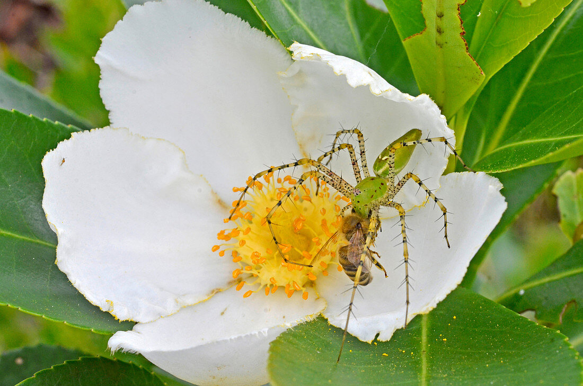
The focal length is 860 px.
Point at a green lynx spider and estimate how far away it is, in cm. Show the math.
Location: (363, 193)
Endpoints: (273, 238), (455, 149)
Apparent span = √((455 − 273)² + (238 − 149)²) = 203 px
True span ≈ 3.5 cm
Distance from the camera = focal length × true span ÷ apparent span = 860 × 3.5 ÷ 203 = 14.8 cm
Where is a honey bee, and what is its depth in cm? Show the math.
Location: (356, 249)
Endpoints: (350, 213), (362, 285)
Apparent span = √((362 − 350)² + (285 − 213)²) = 73 px
True span ≈ 1.2 cm
Distance from the camera = focal length × true span ÷ apparent span = 860 × 1.2 ÷ 73 = 14.1 cm
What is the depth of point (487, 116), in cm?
14.5
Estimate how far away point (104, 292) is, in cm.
13.6
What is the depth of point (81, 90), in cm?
19.9
